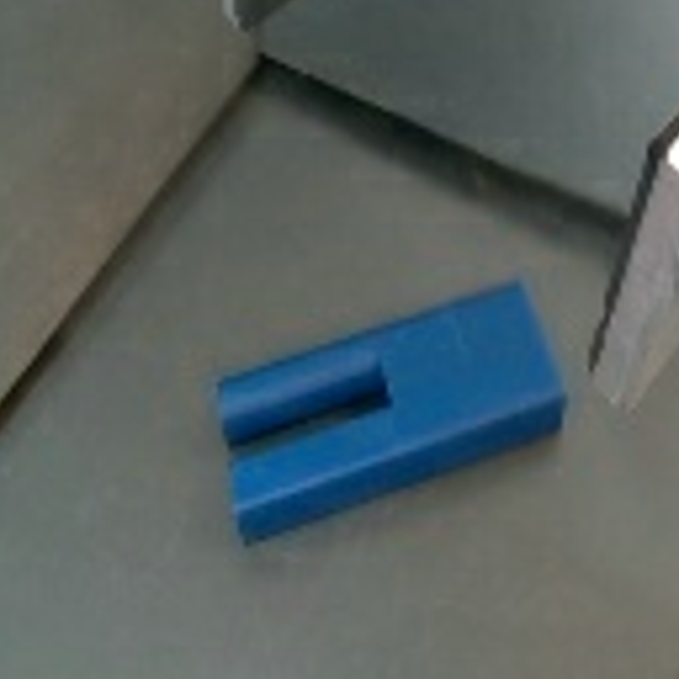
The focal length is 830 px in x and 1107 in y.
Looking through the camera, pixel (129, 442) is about 0.26 m away.
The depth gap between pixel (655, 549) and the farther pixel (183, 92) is 0.08 m.
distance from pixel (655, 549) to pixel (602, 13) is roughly 0.14 m
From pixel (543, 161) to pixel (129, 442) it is 0.16 m.
